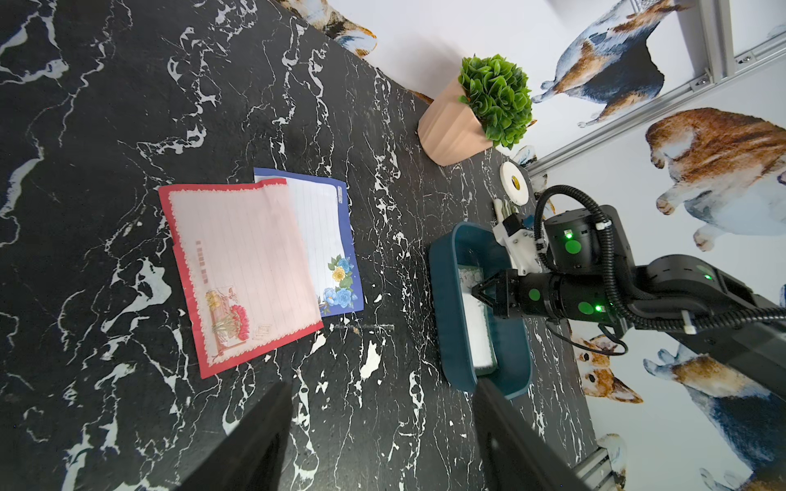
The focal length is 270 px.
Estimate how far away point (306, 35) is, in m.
0.427
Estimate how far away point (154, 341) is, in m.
0.221
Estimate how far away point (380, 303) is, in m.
0.368
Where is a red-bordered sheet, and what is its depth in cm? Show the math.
Position in the image: (238, 248)
Edges: (224, 185), (262, 353)
Size in pixels = sqrt((262 - 224)**2 + (353 - 185)**2) = 172 px
Real size ~ 16.5 cm
Distance = focal length * real size / size in pixels = 270 * 16.5 / 172 = 25.9 cm
